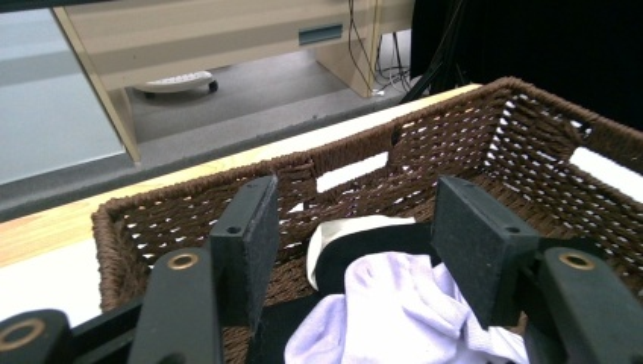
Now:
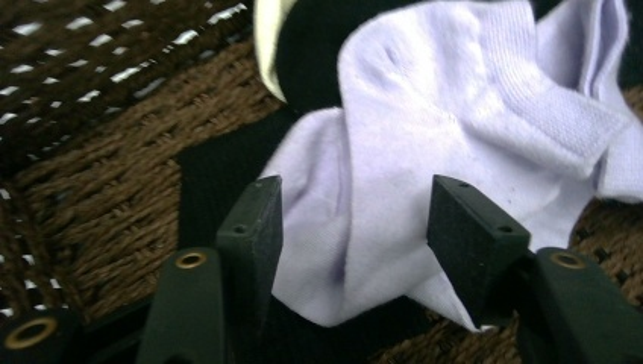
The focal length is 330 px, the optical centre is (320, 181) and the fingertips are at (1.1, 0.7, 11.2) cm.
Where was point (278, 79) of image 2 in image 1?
[315, 278]
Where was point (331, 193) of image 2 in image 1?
[335, 338]
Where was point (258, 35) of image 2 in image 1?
[308, 257]
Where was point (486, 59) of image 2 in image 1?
[412, 279]
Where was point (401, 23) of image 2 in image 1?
[375, 259]
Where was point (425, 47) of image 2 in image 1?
[385, 271]
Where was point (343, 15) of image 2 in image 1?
[349, 253]
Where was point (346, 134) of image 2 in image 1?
[346, 308]
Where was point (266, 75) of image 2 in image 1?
[310, 276]
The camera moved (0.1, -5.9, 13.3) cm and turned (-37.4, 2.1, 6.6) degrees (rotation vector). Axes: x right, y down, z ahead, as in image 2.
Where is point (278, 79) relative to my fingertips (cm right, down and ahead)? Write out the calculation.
Same point in image 1: (315, 278)
Lens distortion: small, but the point shifts too little to triangulate reliably
Depth ≈ 13.3 cm
Right of the camera = (x − centre x) × depth ÷ focal length = (278 − 320) × 13.3 ÷ 330 = -1.7 cm
Down from the camera = (y − centre y) × depth ÷ focal length = (79 − 181) × 13.3 ÷ 330 = -4.1 cm
From the fingertips = (right, down, depth) − fingertips = (-1.7, -4.1, 13.3) − (1.1, 0.7, 11.2) = (-2.8, -4.8, 2.1) cm
Would the fingertips close on that exact spot? no
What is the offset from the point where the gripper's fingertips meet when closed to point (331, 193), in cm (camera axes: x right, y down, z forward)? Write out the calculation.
Same point in image 1: (335, 338)
Lens distortion: small
Corrected for the turn = (335, 338) rotated by (37.4, -2.1, -6.6) degrees = (326, 110)
Shift in y = 110 − 193 = -83 px
Pixels from centre = 110 − 181 = -71 px
Depth = (focal length × move down − pixels from centre × move ahead) ÷ shift = (330 × (-5.9) − (-71) × 13.3) ÷ (-83) = (-1947 − (-944.3)) ÷ (-83) = -1002.7 ÷ (-83) = 12.1 cm
Right of the camera = (x − centre x) × depth ÷ focal length = (331 − 320) × 12.1 ÷ 330 = 0.4 cm
Down from the camera = (y − centre y) × depth ÷ focal length = (193 − 181) × 12.1 ÷ 330 = 0.4 cm
From the fingertips = (right, down, depth) − fingertips = (0.4, 0.4, 12.1) − (1.1, 0.7, 11.2) = (-0.7, -0.3, 0.9) cm
Would the fingertips close on that exact spot? maybe
